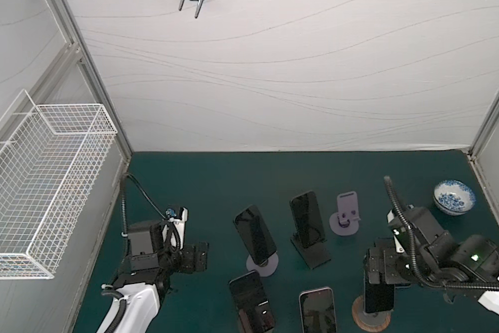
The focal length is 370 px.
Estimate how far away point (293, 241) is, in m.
1.023
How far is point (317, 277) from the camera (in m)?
0.966
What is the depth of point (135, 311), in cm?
53.8
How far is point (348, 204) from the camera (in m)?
0.996
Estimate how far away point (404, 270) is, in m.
0.642
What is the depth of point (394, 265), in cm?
67.0
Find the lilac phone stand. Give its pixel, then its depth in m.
(345, 222), 1.007 m
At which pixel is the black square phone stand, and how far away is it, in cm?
(314, 252), 99.3 cm
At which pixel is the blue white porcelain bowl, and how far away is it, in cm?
(451, 197), 111.0 cm
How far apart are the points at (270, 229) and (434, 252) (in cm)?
45.8
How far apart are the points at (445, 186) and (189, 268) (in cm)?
77.2
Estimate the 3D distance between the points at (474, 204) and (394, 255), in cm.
51.5
